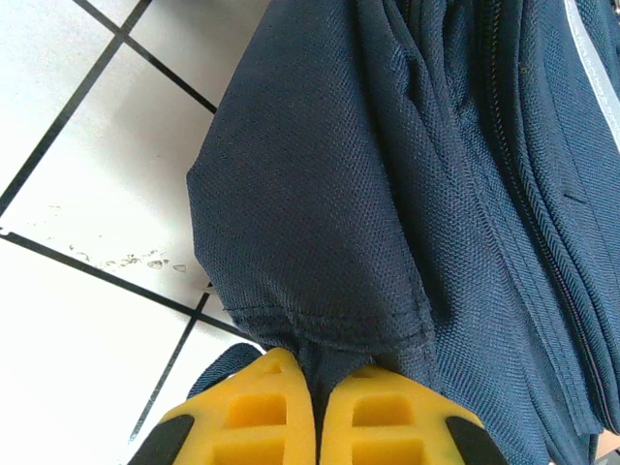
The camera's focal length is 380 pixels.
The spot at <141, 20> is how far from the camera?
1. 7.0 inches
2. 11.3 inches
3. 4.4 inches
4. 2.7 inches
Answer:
1. 7.0 inches
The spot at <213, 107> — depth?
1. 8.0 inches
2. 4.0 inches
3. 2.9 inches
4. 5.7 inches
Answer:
1. 8.0 inches
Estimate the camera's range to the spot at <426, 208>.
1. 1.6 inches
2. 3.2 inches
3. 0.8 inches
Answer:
2. 3.2 inches
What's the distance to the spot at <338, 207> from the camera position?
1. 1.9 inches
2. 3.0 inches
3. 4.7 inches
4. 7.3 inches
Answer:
2. 3.0 inches
